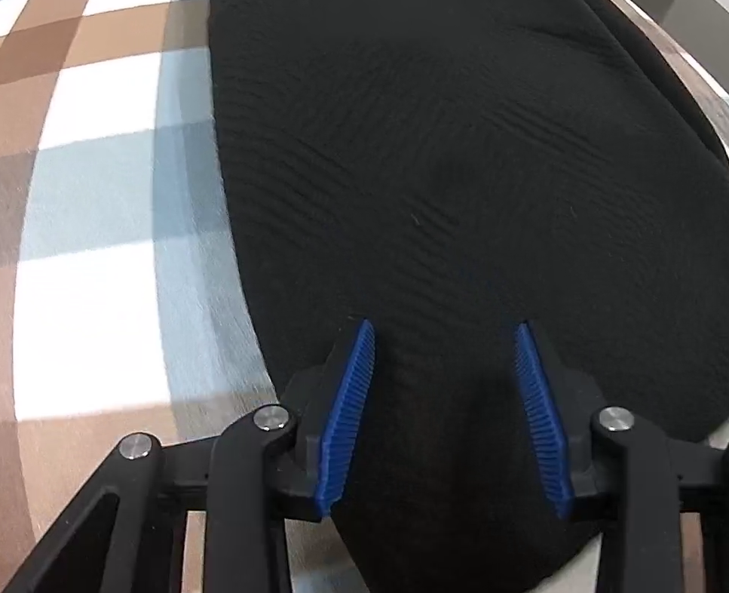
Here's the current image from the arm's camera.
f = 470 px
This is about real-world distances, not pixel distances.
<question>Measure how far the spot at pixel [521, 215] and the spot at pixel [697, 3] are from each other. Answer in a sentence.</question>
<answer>A straight line from the spot at pixel [521, 215] to the spot at pixel [697, 3] would be 51.9 centimeters long.</answer>
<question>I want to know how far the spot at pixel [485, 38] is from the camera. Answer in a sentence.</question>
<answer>The spot at pixel [485, 38] has a depth from the camera of 20.3 centimeters.</answer>
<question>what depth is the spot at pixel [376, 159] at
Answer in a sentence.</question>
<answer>In camera coordinates, the spot at pixel [376, 159] has a depth of 16.3 centimeters.</answer>
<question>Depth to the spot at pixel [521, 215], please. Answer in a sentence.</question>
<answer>Relative to the camera, the spot at pixel [521, 215] sits at a depth of 16.3 centimeters.</answer>
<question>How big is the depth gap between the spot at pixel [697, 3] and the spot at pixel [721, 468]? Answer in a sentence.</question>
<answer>Measured from the camera, the spot at pixel [697, 3] sits behind the spot at pixel [721, 468] by 31.7 centimeters.</answer>
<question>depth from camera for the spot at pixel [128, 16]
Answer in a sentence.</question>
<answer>From where the picture was taken, the spot at pixel [128, 16] is about 23.8 centimeters away.</answer>
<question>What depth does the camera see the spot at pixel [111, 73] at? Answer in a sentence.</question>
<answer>Relative to the camera, the spot at pixel [111, 73] sits at a depth of 21.2 centimeters.</answer>
